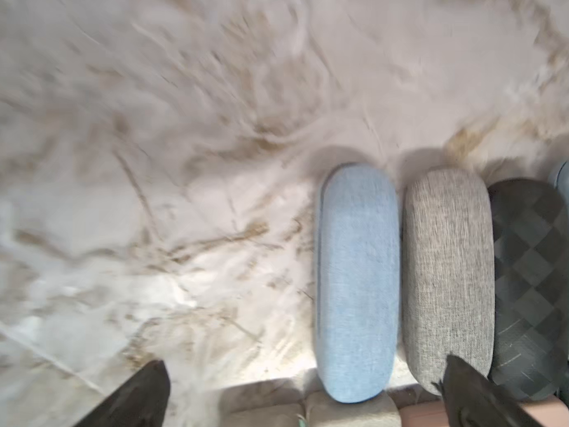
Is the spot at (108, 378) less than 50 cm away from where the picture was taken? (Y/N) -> Y
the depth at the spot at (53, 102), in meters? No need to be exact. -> It's 0.21 m away.
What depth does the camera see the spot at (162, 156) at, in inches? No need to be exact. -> 8 in, roughly.
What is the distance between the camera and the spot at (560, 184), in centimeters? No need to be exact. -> Roughly 20 cm.
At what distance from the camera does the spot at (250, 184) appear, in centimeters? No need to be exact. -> About 22 cm from the camera.
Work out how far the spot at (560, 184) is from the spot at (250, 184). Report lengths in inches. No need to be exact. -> ~9 in
